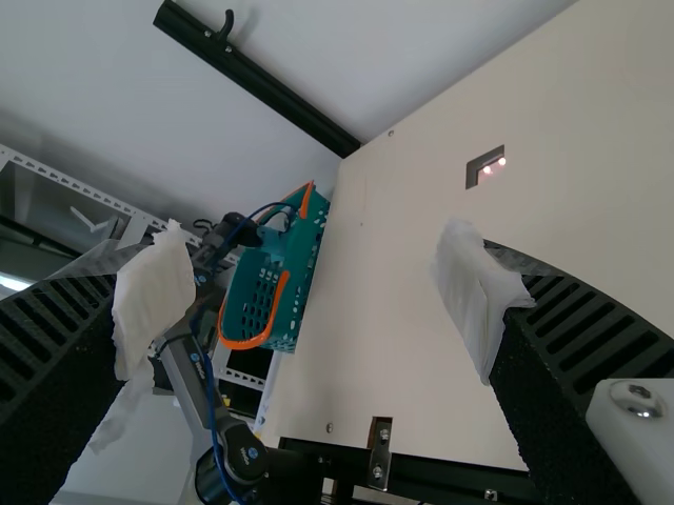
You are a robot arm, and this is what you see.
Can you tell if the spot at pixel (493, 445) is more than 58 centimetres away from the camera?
No.

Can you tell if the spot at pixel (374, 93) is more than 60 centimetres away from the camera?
Yes.

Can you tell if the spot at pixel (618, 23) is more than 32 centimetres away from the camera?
Yes.

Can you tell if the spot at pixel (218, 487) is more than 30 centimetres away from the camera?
Yes.

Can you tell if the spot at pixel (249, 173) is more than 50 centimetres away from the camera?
Yes.

